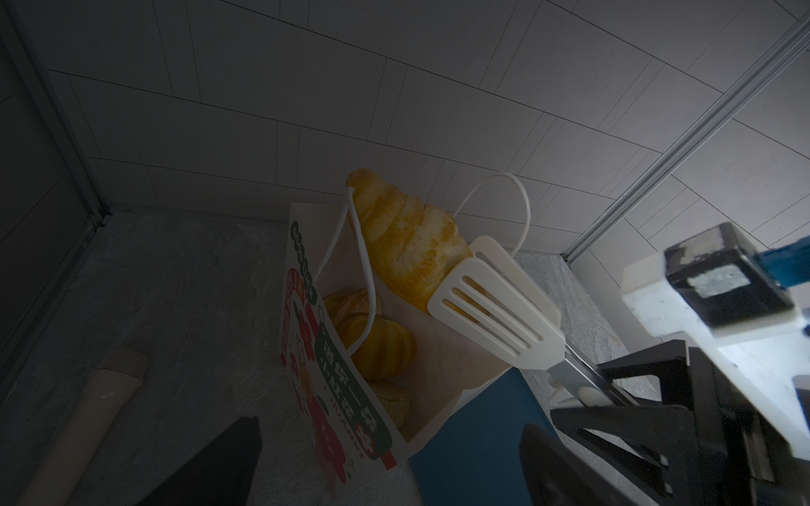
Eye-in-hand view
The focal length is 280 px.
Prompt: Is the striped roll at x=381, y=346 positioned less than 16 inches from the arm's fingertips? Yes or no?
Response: Yes.

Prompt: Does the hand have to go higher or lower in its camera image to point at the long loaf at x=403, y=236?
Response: Up.

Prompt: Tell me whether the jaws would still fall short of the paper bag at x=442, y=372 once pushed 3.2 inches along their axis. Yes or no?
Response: Yes.

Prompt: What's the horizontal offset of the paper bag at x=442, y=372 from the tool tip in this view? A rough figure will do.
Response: Right by 2 inches.

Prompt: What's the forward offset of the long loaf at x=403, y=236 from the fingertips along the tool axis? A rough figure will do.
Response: 3 inches.

